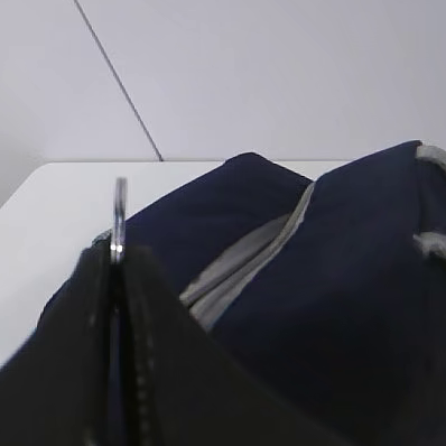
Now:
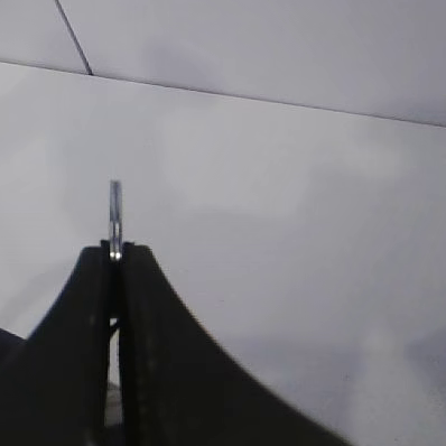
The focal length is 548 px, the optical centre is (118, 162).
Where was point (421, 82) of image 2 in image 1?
[424, 127]
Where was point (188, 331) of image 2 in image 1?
on the gripper
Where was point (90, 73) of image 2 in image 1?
[160, 160]
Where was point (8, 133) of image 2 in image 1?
[105, 214]
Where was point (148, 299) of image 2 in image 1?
on the gripper
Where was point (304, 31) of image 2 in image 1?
[329, 103]
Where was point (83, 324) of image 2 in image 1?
on the gripper
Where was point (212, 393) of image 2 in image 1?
on the gripper
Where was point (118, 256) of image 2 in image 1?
on the gripper
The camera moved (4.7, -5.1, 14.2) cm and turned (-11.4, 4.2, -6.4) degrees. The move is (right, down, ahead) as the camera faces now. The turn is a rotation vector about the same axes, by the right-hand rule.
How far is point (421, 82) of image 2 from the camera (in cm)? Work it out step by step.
Same point in image 1: (424, 127)
Lens distortion: small
With the camera's turn undone = (424, 127) rotated by (11.4, -4.2, 6.4) degrees = (388, 51)
Shift in x = 388 − 421 = -33 px
Pixels from centre = 388 − 118 = 270 px
Depth = (focal length × move right − pixels from centre × move ahead) / shift = (548 × 4.7 − 270 × 14.2) / (-33) = (2575.6 − 3834) / (-33) = -1258.4 / (-33) = 38.1 cm
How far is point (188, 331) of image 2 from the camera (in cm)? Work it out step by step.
Same point in image 1: it moves with the camera, so can't triangulate
Depth ≈ 8.3 cm
